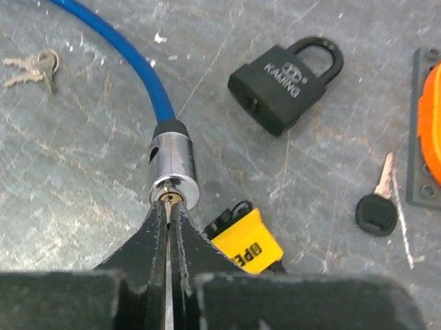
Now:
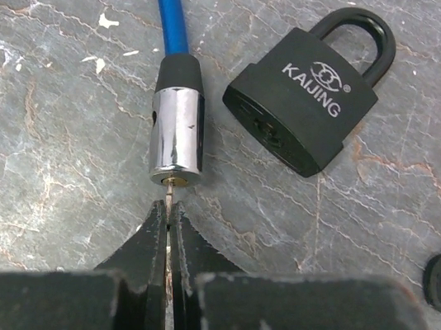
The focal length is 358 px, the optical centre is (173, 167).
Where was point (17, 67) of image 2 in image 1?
[101, 62]
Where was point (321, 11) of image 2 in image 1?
[297, 38]
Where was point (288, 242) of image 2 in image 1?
[264, 178]
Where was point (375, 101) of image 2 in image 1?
[324, 90]
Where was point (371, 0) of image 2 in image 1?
[333, 34]
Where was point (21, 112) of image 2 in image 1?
[101, 88]
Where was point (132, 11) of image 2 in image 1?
[176, 33]
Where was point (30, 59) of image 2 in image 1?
[109, 58]
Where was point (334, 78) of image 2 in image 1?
[297, 73]
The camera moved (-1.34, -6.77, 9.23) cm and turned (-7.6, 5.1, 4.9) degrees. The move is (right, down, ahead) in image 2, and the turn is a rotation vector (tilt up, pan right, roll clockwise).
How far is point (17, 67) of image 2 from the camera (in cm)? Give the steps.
In image 1: (101, 62)
Lens distortion: small
With the camera's turn undone = (101, 62) rotated by (7.6, -5.1, -4.9) degrees = (51, 13)
Parallax in y = 13 - 67 = -54 px
Pixels from centre = 13 - 167 = -154 px
Depth = (focal length * move down - pixels from centre * move ahead) / parallax = (358 * (-6.77) - (-154) * 9.23) / (-54) = (-2423.66 - (-1421.42)) / (-54) = -1002.24 / (-54) = 18.6 cm
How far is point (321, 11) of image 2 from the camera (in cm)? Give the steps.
In image 1: (297, 38)
Lens distortion: small
With the camera's turn undone = (297, 38) rotated by (7.6, -5.1, -4.9) degrees = (255, -24)
Parallax in x = 255 - 321 = -66 px
Pixels from centre = 255 - 173 = 82 px
Depth = (focal length * move right - pixels from centre * move ahead) / parallax = (358 * (-1.34) - 82 * 9.23) / (-66) = (-479.72 - 756.86) / (-66) = -1236.58 / (-66) = 18.7 cm
